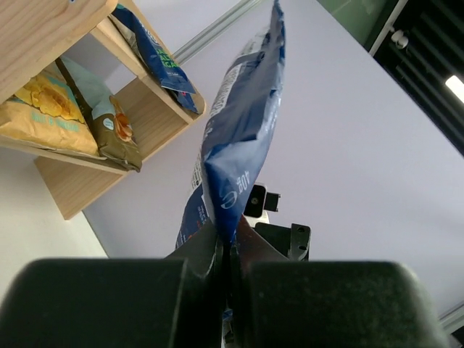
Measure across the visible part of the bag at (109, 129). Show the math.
Real size ≈ 24.9 cm
Endpoints: (80, 67), (129, 169)
Size in the image = sqrt((129 - 80)^2 + (169 - 67)^2) = 113 px
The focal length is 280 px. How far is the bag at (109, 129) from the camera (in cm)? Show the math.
Distance = focal length * real size / size in the image = 280 * 24.9 / 113 = 61.7 cm
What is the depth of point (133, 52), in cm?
45.6
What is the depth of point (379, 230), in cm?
75.8
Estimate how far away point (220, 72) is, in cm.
87.6
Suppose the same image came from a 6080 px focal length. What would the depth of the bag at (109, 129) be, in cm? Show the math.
Distance = focal length * real size / size in the image = 6080 * 24.9 / 113 = 1339.8 cm
